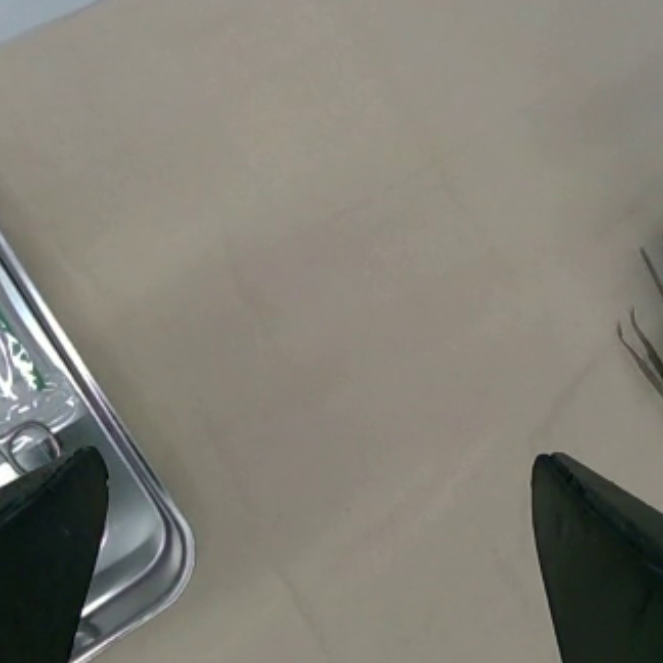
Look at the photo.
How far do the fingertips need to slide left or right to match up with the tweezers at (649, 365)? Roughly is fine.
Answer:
19 centimetres right
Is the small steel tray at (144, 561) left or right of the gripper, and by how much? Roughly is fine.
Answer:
10 centimetres left
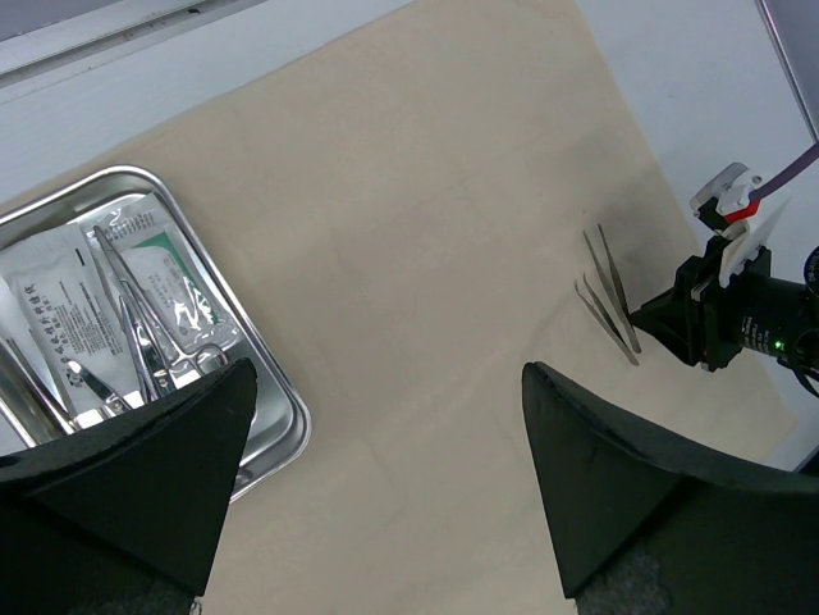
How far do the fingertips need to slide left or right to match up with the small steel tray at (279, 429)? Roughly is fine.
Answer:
9 centimetres left
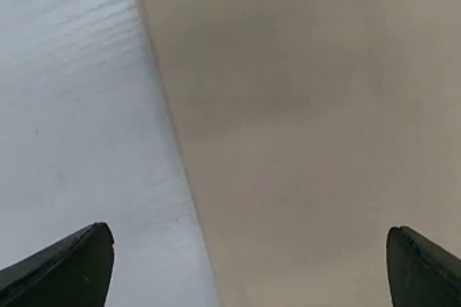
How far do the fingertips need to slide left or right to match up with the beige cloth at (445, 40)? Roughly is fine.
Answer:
7 centimetres right
